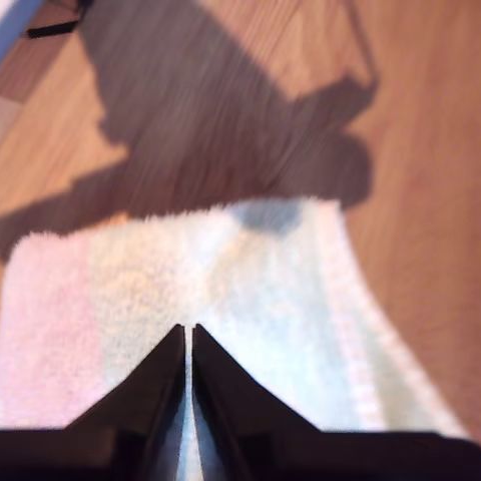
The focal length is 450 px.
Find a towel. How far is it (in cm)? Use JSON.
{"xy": [255, 271], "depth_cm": 18.6}
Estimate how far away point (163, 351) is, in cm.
11.1
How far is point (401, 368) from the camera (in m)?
0.18
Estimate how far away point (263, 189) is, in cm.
20.2
